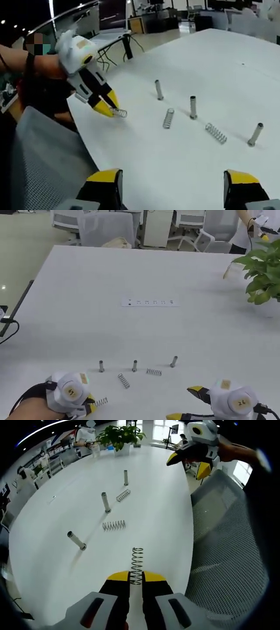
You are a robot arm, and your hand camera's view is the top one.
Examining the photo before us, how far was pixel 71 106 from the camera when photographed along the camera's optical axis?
50.0cm

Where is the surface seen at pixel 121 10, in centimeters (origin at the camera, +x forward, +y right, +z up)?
(51.5, -10.4, 41.7)

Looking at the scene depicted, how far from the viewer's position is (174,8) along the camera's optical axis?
4234mm

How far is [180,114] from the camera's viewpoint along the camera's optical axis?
1.032 feet

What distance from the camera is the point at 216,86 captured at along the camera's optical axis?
0.357 m

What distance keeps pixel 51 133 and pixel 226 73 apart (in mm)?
547

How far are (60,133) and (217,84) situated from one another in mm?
462

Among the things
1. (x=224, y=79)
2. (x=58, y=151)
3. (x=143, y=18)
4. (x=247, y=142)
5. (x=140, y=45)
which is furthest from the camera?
(x=143, y=18)

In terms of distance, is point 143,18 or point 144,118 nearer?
point 144,118

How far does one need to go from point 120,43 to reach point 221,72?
4.495 metres

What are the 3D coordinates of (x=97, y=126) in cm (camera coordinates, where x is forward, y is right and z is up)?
(36.7, -11.8, -5.7)

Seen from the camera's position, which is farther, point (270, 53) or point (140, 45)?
point (140, 45)

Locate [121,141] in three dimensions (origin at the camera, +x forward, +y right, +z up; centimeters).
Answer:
(30.5, -4.4, -8.0)

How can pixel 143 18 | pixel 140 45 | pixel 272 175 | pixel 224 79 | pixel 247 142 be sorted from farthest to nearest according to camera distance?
1. pixel 143 18
2. pixel 140 45
3. pixel 224 79
4. pixel 247 142
5. pixel 272 175

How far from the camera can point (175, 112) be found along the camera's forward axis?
1.066ft

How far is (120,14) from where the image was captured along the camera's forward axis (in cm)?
53.8

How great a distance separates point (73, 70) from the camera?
23.9 centimetres

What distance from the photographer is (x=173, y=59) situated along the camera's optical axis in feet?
1.864

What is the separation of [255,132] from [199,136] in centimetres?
11.2

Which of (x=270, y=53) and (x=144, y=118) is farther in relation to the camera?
(x=270, y=53)

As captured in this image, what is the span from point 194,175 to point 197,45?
2.225 feet

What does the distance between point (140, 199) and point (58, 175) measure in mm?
170

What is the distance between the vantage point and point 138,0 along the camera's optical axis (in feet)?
15.831
